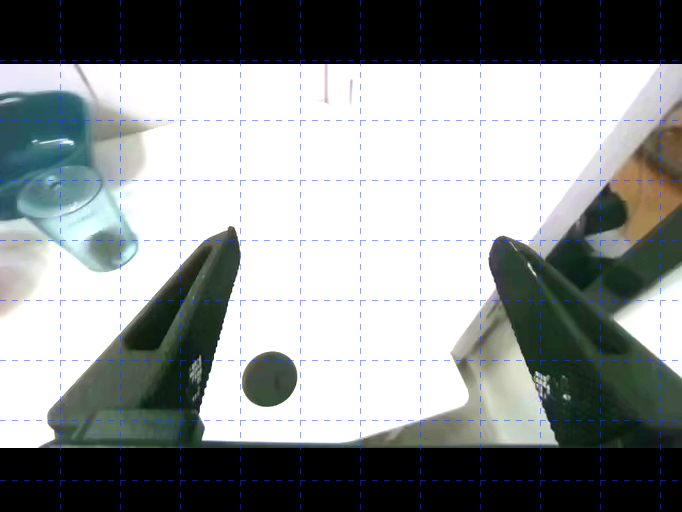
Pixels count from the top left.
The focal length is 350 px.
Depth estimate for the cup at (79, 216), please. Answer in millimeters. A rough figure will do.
362 mm.
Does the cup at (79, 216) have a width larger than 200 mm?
Nope.
